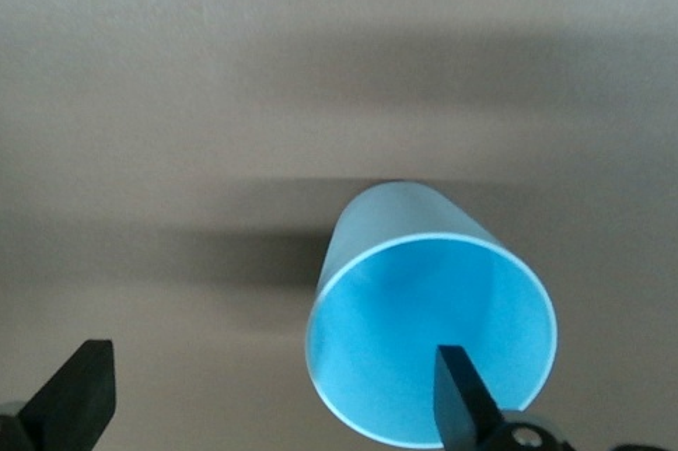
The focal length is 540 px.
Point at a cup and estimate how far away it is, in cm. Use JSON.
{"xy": [415, 280], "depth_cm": 24.9}
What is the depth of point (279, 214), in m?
0.245
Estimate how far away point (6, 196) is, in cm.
24.5
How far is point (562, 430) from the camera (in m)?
0.274
